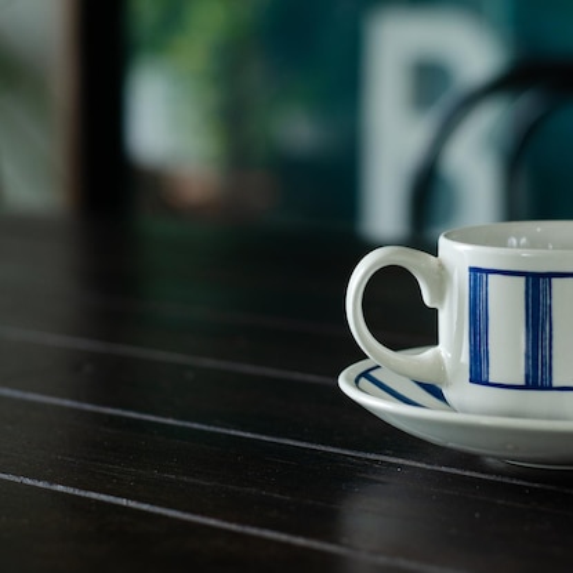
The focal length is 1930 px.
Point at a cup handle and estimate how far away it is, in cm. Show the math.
Position in the image: (430, 297)
Edge pixels: (387, 247), (410, 377)
Size in the image = √((410 - 387)² + (377 - 247)²) = 132 px
Actual size ≈ 4.1 cm
Depth = focal length × actual size / size in the image = 1930 × 4.1 / 132 = 59.9 cm
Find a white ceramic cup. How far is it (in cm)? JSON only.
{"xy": [558, 318], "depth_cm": 56.9}
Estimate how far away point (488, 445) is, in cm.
55.7
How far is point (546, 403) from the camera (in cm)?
57.0
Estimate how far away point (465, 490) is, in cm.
56.4
